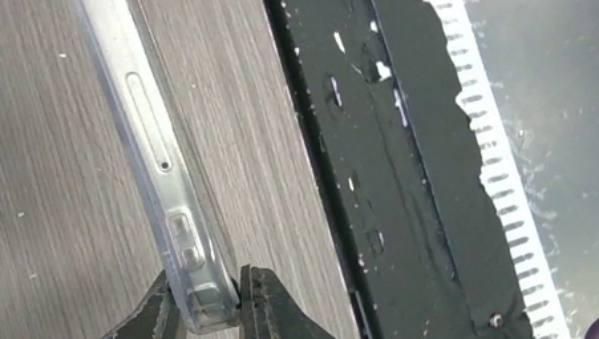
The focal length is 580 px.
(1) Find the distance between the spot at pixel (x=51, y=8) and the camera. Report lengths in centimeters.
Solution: 32.8 cm
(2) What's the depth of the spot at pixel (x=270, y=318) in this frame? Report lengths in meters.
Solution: 0.103 m
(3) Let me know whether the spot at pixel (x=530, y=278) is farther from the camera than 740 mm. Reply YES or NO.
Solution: NO
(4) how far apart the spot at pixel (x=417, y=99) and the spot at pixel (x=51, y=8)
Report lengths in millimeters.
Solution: 234 mm
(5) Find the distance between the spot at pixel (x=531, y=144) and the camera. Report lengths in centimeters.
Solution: 41.0 cm
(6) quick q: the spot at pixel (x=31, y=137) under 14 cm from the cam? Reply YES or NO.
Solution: NO
